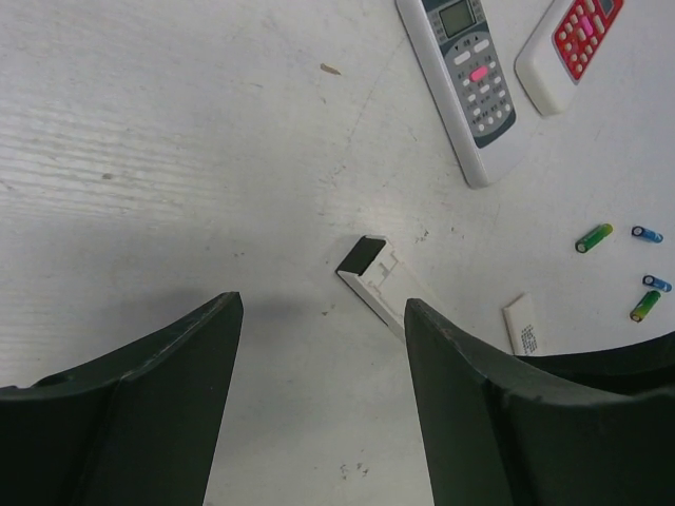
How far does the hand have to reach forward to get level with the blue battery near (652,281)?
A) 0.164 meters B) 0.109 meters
A

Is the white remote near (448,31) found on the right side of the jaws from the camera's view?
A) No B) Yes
B

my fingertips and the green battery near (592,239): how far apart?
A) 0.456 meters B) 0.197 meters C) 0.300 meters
C

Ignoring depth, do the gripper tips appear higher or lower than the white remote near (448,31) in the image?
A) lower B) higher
A

